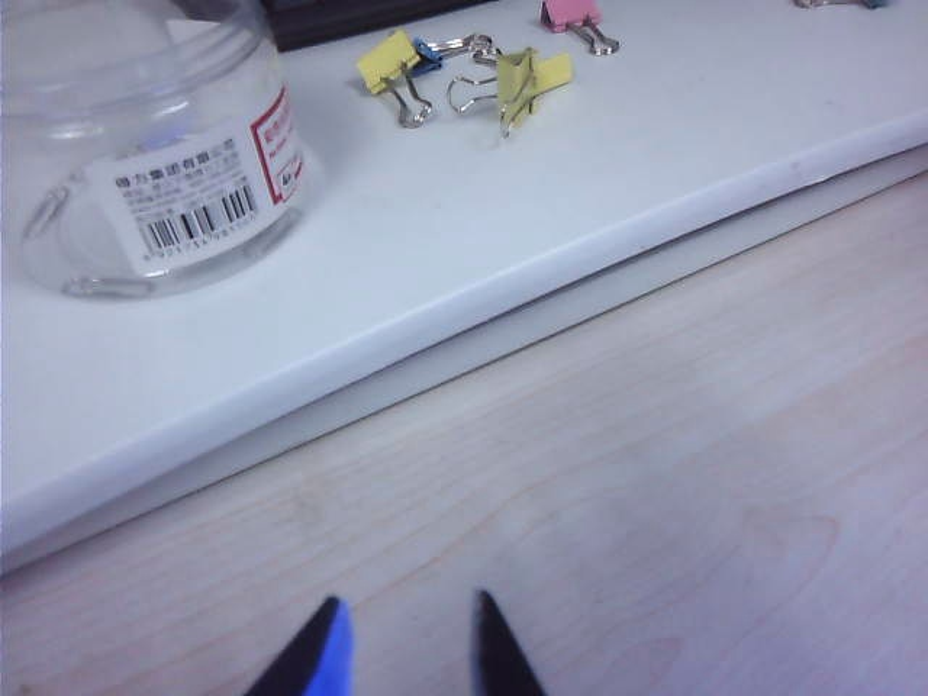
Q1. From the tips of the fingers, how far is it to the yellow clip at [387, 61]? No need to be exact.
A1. About 0.25 meters

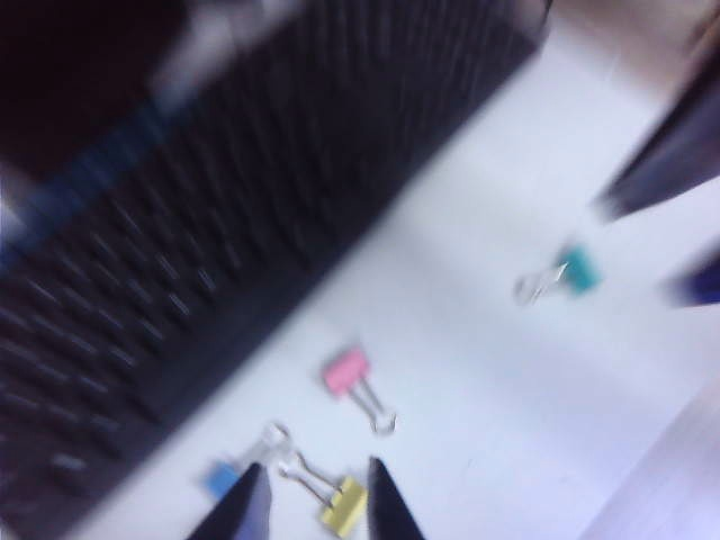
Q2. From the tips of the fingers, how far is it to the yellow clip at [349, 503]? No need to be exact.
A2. About 0.19 meters

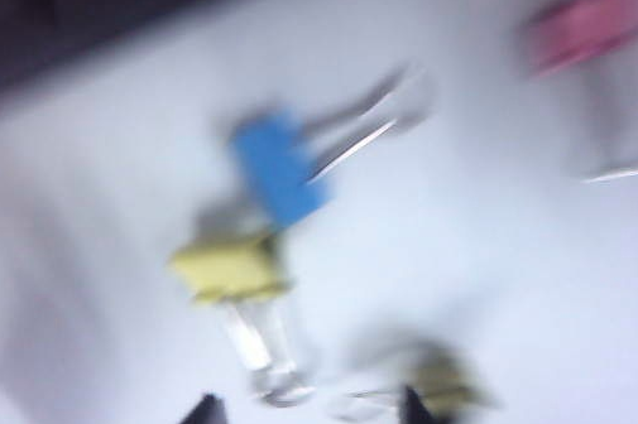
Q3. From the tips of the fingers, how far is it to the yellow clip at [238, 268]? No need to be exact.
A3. About 0.04 meters

